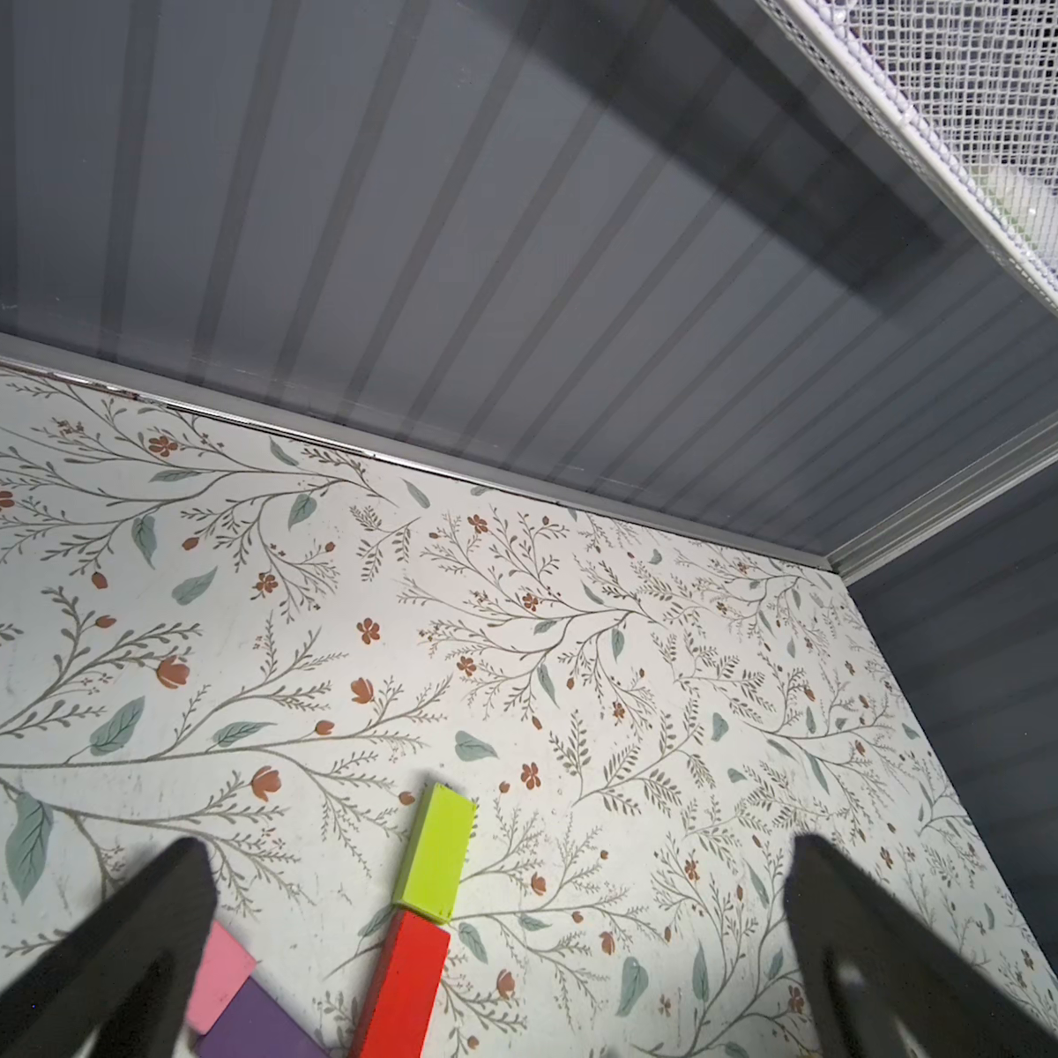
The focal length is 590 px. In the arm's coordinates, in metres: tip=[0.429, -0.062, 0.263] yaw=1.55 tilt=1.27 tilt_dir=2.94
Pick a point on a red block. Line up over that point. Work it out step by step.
Red block: pixel (416, 945)
Spot straight below the gripper: (200, 1016)
Gap right in the picture ~ 0.090 m
Gap up in the picture ~ 0.029 m
Picture right, in the arm's axes = (cos(yaw), sin(yaw)) = (cos(1.55), sin(1.55)) = (0.021, 1.000)
Picture up, in the arm's axes = (-sin(yaw), cos(yaw)) = (-1.000, 0.021)
Move = gap right * picture right + gap up * picture up = 0.090 * (0.021, 1.000) + 0.029 * (-1.000, 0.021) = (-0.027, 0.091) m
New position = tip + move = (0.429, -0.062) + (-0.027, 0.091) = (0.402, 0.029) m
Distance to move = sqrt((-0.027)**2 + 0.091**2) = 0.095 m
Already lined up (within 0.02 m)? 0.095 >= 0.02, so no
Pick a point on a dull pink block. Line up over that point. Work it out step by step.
Dull pink block: pixel (227, 964)
Spot straight below the gripper: (200, 1016)
Gap right in the picture ~ 0.003 m
Gap up in the picture ~ 0.015 m
Picture right, in the arm's axes = (cos(yaw), sin(yaw)) = (cos(1.55), sin(1.55)) = (0.021, 1.000)
Picture up, in the arm's axes = (-sin(yaw), cos(yaw)) = (-1.000, 0.021)
Move = gap right * picture right + gap up * picture up = 0.003 * (0.021, 1.000) + 0.015 * (-1.000, 0.021) = (-0.015, 0.003) m
New position = tip + move = (0.429, -0.062) + (-0.015, 0.003) = (0.414, -0.059) m
Distance to move = sqrt((-0.015)**2 + 0.003**2) = 0.015 m
Already lined up (within 0.02 m)? 0.015 < 0.02, so yes
